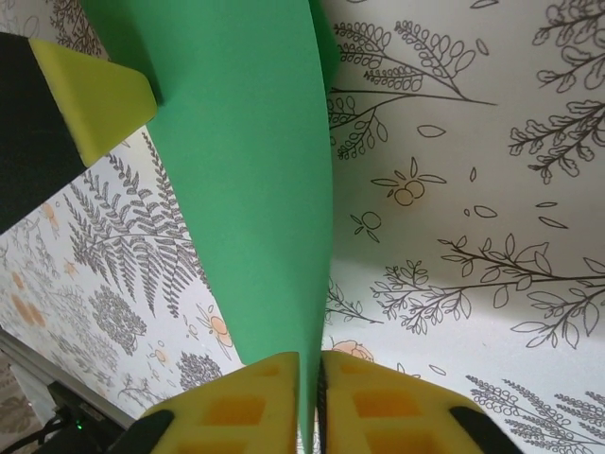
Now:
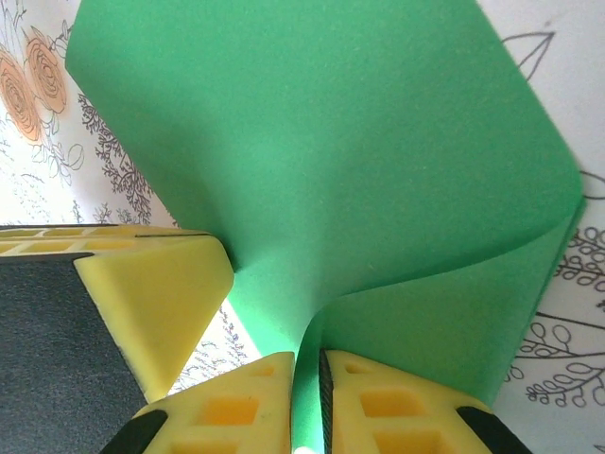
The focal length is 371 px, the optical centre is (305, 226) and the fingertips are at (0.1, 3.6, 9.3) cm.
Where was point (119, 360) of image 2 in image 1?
[60, 123]
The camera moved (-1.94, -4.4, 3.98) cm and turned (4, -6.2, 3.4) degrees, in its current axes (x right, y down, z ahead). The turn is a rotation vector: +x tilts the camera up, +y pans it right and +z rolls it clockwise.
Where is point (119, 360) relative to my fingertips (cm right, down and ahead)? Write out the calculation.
Same point in image 1: (60, 123)
Lens distortion: small
With the camera's turn undone = (60, 123) rotated by (-4, 6.2, -3.4) degrees = (113, 168)
Disparity in y = 168 - 360 = -192 px
Pixels from centre = 168 - 226 = -58 px
Depth = (focal length · move down - pixels from centre · move ahead) / disparity = (371 · (-4.4) - (-58) · 3.98) / (-192) = (-1632.4 - (-230.84)) / (-192) = -1401.56 / (-192) = 7.3 cm
Right of the camera = (x - centre x) · depth / focal length = (119 - 305) · 7.3 / 371 = -3.7 cm
Down from the camera = (y - centre y) · depth / focal length = (360 - 226) · 7.3 / 371 = 2.6 cm
Offset = (right, down, depth) - fingertips = (-3.7, 2.6, 7.3) - (0.1, 3.6, 9.3) = (-3.8, -1.0, -2.0) cm
Would closing now pinch that exact spot? maybe
